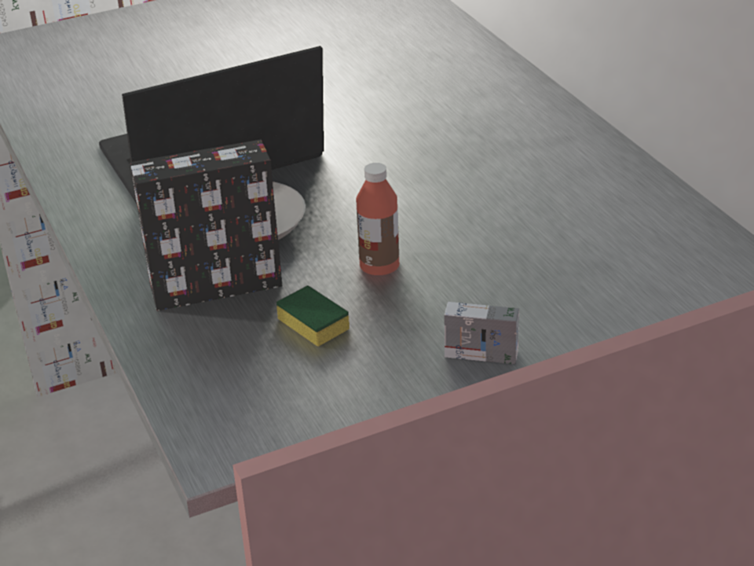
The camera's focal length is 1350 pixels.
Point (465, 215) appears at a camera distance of 2.00 m.
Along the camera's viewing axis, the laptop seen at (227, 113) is 2.02 m out.
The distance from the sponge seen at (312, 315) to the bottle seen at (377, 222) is 0.16 m.
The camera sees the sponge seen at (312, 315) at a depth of 1.76 m.
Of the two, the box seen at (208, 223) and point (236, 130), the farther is point (236, 130).
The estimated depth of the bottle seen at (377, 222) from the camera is 1.83 m.
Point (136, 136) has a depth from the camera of 1.97 m.
